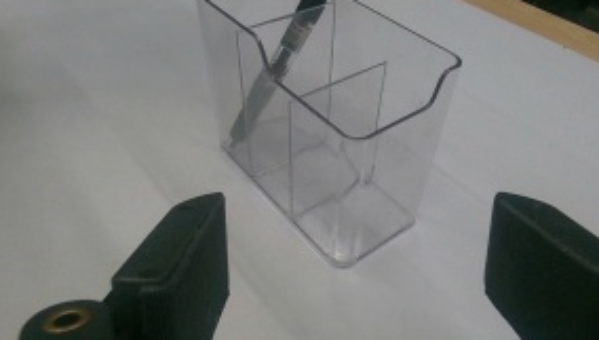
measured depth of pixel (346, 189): 19.3cm
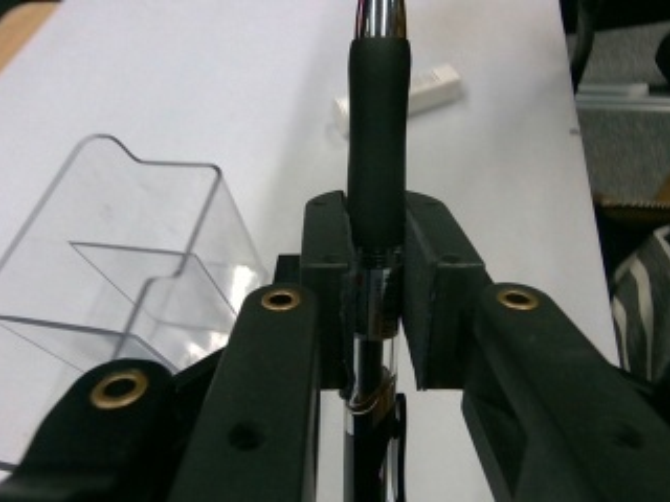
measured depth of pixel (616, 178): 100.4cm
